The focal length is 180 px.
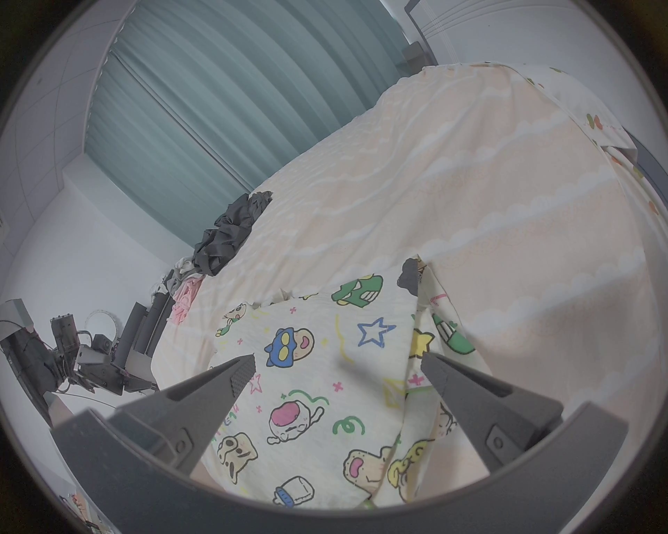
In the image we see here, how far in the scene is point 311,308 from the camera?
0.561 feet

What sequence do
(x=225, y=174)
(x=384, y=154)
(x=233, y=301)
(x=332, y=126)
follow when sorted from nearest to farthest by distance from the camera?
(x=384, y=154), (x=233, y=301), (x=332, y=126), (x=225, y=174)

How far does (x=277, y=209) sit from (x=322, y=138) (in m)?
0.994

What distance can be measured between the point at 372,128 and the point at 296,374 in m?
0.618

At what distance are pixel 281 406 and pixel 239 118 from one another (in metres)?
1.718

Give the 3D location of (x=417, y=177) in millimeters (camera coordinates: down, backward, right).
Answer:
(-108, -190, 100)

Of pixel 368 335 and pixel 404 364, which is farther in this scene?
pixel 368 335

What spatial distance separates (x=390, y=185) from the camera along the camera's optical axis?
25.0 cm

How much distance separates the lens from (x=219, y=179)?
1471 mm

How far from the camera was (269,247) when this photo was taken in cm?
42.0

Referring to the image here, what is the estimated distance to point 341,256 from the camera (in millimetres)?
242

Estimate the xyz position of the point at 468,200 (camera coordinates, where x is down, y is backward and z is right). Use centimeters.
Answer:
(-6.6, -14.7, 13.4)

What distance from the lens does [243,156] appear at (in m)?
1.304

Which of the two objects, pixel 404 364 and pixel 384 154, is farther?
pixel 384 154

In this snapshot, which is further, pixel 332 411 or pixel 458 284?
pixel 458 284

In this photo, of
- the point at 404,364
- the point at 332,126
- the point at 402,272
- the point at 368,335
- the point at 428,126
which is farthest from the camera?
the point at 332,126

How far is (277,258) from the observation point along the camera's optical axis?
35.9 cm

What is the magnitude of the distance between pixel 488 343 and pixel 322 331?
129 millimetres

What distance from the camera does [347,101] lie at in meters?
0.973

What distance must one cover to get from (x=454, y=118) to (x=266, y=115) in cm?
145.3

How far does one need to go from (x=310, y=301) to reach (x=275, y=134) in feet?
4.957

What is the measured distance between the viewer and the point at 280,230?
0.436 meters

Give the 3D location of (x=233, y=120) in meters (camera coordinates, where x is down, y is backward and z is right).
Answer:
(-1.158, -1.052, -0.788)
